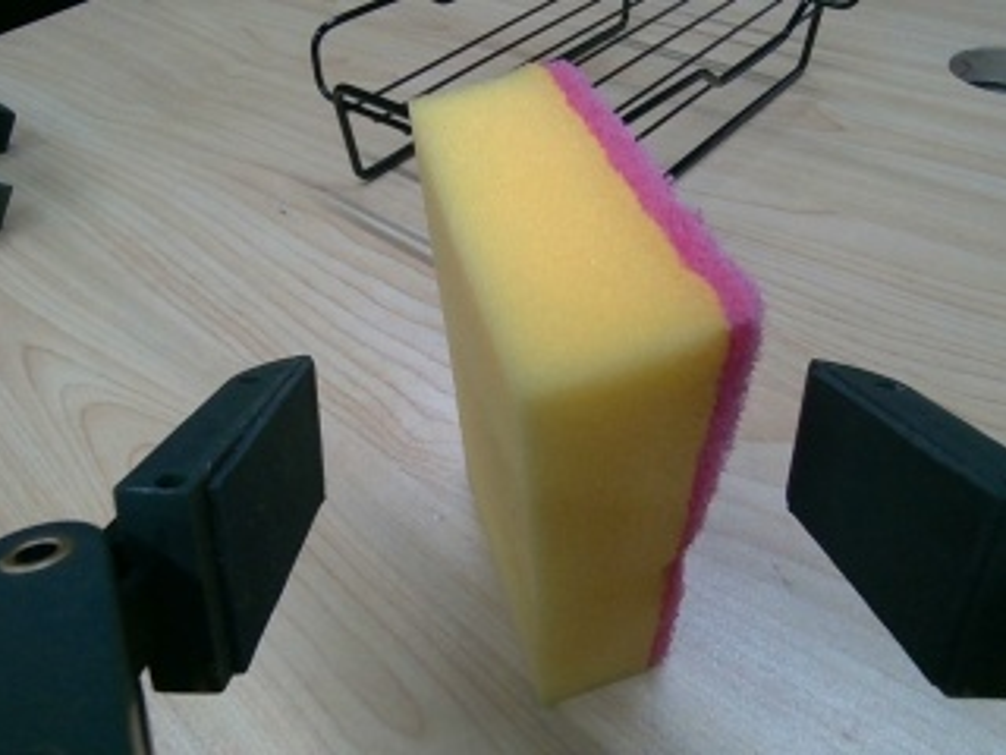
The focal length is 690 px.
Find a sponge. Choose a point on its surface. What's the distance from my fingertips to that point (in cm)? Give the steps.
Where the fingertips would meet: pixel (555, 417), depth ≈ 11.2 cm
Sponge: pixel (602, 309), depth ≈ 7.8 cm
Forward = object depth - fingertip depth = 7.8 - 11.2 = -3.4 cm
Right of the fingertips ≈ 0.3 cm
Down from the fingertips ≈ -1.4 cm
Total distance = √(forward² + right² + down²) = √((-3.4)² + 0.3² + (-1.4)²) = 3.7 cm
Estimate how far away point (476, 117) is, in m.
0.110
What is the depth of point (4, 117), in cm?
33.7
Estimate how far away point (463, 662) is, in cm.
15.9
